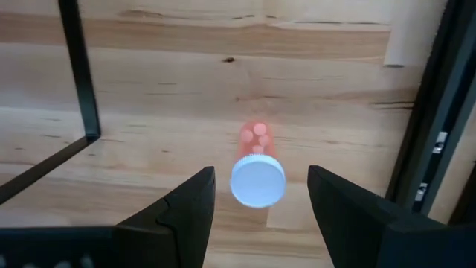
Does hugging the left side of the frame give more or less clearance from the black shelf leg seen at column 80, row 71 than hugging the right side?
less
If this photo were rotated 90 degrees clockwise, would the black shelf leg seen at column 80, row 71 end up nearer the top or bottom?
top
